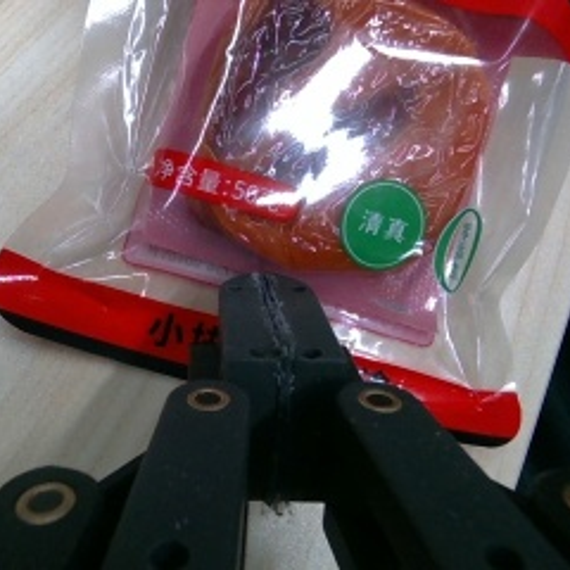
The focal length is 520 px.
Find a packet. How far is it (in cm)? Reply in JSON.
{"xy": [321, 141], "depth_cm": 9.0}
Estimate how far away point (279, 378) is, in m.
0.074
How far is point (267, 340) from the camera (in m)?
0.079
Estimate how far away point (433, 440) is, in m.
0.062
